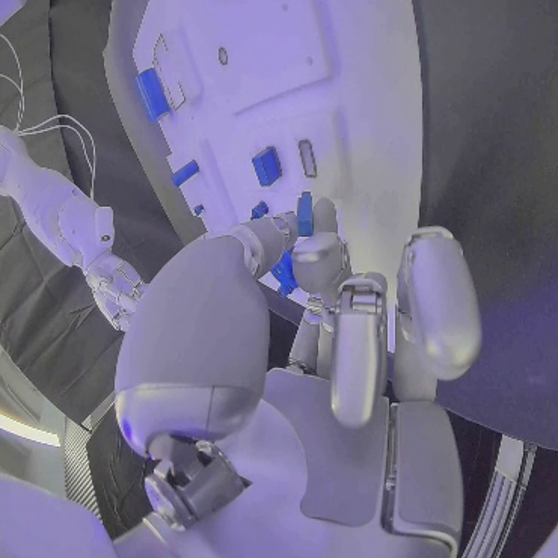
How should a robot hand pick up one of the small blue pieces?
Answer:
Pinch it gently by its sides.
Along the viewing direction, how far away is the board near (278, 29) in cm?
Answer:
8.8
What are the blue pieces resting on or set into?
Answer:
A pale board or panel.
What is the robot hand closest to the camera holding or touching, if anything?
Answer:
It appears to be pinching a small blue block between its thumb and a finger.
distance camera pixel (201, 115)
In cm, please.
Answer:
20.2
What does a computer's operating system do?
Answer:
It manages the computer's hardware and lets other programs run on it.
